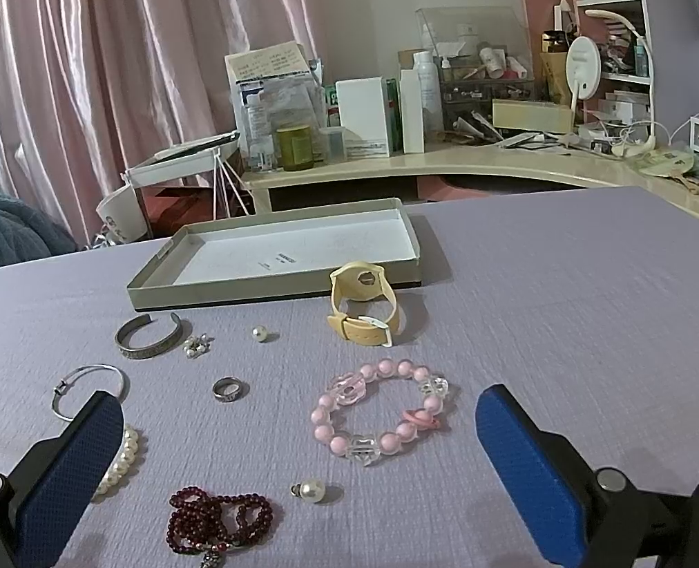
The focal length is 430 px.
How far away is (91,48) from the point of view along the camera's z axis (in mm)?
924

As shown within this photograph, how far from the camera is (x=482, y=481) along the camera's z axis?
0.202 metres

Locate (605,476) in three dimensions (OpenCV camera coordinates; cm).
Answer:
(5.3, 3.9, 6.9)

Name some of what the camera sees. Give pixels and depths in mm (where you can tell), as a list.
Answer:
- empty grey box lid (231, 291): 392 mm
- cream watch (363, 298): 375 mm
- pink bead bracelet (380, 409)
- cluttered cream desk (439, 164): 868 mm
- pearl earring (311, 490): 205 mm
- dark red bead strand (217, 519)

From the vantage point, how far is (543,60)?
1.051 m

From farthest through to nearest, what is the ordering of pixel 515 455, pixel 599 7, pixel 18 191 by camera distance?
pixel 18 191, pixel 599 7, pixel 515 455

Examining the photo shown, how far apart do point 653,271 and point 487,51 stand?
3.228 feet

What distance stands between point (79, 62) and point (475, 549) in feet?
4.418

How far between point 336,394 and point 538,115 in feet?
3.280

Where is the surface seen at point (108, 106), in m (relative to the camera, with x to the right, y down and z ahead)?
(-0.706, -0.531, 1.038)

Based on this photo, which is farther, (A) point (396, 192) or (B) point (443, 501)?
(A) point (396, 192)

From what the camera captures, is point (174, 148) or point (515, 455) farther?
point (174, 148)

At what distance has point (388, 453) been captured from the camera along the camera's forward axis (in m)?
0.226

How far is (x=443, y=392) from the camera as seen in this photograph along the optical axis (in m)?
0.259

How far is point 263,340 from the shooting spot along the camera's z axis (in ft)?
1.124

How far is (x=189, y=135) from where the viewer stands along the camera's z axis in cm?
112.1

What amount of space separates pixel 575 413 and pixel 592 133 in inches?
36.43

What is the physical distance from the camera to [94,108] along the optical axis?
3.272 ft
